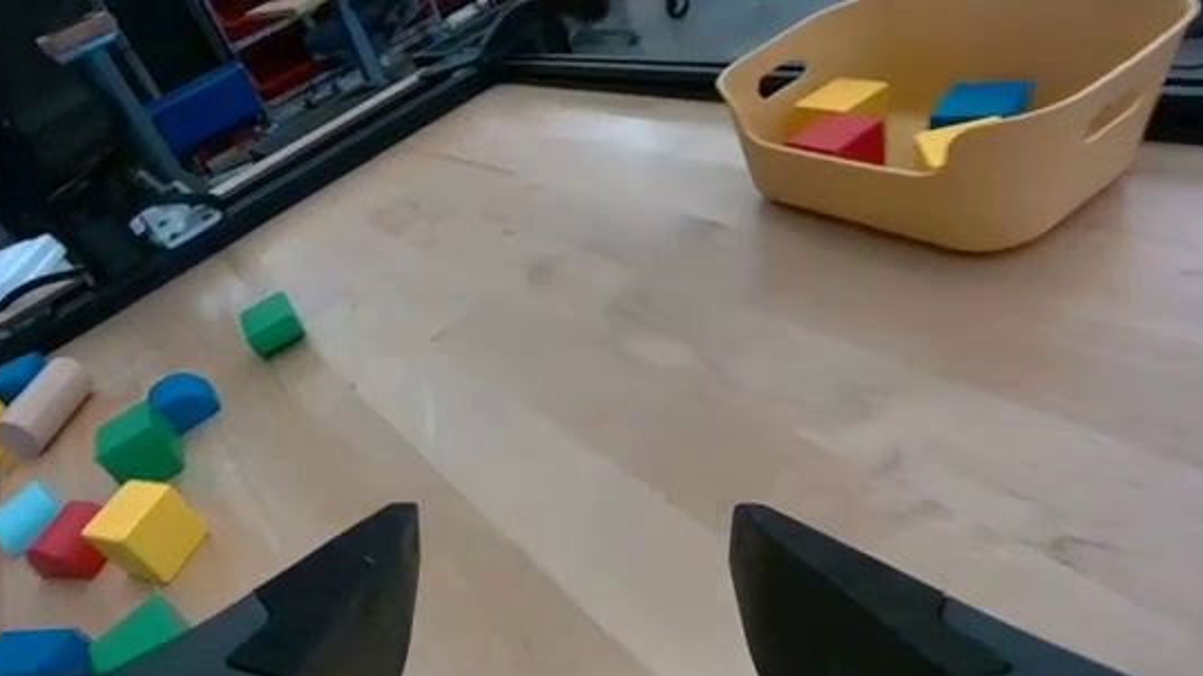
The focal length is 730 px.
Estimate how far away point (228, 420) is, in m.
0.39
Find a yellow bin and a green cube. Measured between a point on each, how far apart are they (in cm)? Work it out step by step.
Yellow bin: at (1090, 47), depth ≈ 28.1 cm
Green cube: at (271, 324), depth ≈ 41.0 cm
Difference in the image plane ≈ 37.2 cm
Depth difference = 41.0 - 28.1 = 12.9 cm
Distance = sqrt(difference in the image plane^2 + depth difference^2) = sqrt(37.2^2 + 12.9^2) = 39.4 cm
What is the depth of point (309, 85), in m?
3.51
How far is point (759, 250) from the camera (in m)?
0.33
